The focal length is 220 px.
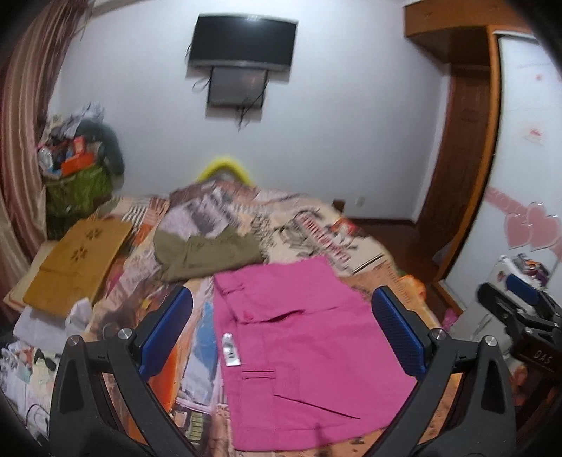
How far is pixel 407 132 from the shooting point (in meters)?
1.734

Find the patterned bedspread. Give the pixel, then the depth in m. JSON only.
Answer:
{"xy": [267, 225], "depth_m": 0.768}

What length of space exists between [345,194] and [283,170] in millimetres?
645

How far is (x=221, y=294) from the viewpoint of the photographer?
41.9cm

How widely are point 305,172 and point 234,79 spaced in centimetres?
93.0

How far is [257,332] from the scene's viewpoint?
32.8 cm

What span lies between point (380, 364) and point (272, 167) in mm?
1565

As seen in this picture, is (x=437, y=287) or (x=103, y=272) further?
(x=437, y=287)

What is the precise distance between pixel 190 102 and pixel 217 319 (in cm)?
150.9

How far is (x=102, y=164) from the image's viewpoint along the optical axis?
3.824 feet

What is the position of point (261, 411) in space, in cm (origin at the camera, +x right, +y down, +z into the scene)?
(-2.6, 22.8, 19.4)

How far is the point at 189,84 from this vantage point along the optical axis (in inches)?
47.08

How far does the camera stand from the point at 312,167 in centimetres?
173.8

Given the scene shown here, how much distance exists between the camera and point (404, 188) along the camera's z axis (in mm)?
2063

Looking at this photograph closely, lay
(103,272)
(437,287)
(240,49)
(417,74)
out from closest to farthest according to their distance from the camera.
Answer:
1. (103,272)
2. (240,49)
3. (437,287)
4. (417,74)

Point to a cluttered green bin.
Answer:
(76, 179)

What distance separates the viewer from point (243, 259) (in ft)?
1.707

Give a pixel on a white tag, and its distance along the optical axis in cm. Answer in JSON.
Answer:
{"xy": [230, 352], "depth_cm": 27.7}

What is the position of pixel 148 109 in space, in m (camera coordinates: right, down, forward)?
(-0.991, -0.867, 1.197)

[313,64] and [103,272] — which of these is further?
[313,64]
